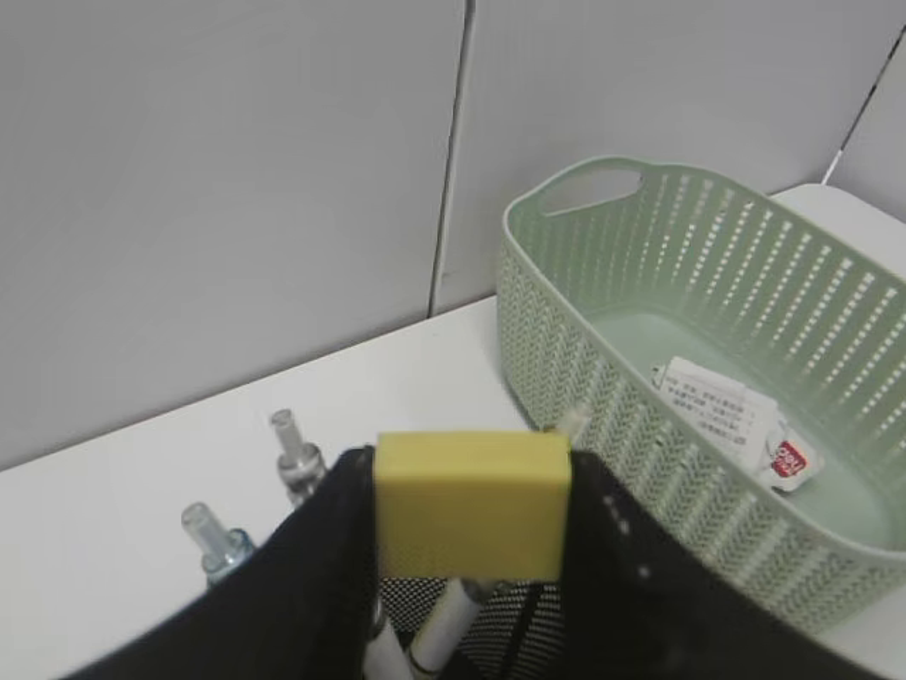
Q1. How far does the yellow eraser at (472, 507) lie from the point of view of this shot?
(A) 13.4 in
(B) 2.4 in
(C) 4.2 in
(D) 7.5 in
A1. (C)

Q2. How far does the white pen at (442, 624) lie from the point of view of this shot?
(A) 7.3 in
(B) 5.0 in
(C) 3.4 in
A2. (A)

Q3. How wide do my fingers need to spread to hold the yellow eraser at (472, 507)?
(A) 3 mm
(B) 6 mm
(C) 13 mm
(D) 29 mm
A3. (D)

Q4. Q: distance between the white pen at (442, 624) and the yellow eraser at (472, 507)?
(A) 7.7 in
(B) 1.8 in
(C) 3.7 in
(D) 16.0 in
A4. (C)

